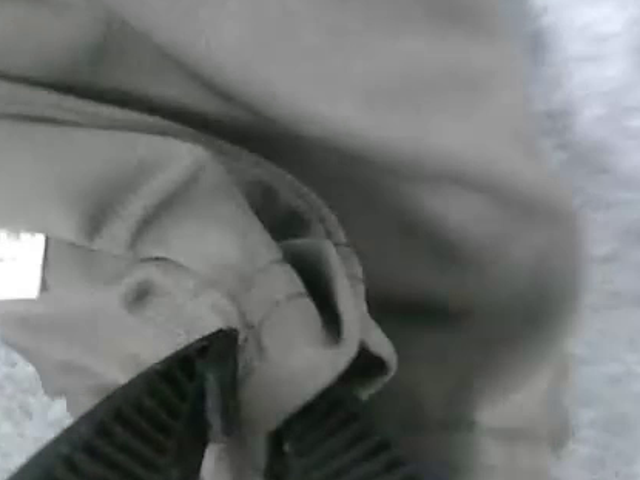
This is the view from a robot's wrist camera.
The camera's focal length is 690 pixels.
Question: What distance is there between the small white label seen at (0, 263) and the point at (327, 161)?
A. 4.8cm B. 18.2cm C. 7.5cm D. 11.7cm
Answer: C. 7.5cm

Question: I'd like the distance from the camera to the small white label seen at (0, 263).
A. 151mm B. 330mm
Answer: A. 151mm

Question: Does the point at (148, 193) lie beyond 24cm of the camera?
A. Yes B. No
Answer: B. No

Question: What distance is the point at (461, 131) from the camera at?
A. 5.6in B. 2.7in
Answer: A. 5.6in

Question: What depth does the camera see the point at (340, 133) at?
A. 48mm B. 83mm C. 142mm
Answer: C. 142mm

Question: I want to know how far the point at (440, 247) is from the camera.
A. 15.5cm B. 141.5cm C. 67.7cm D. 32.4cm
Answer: A. 15.5cm

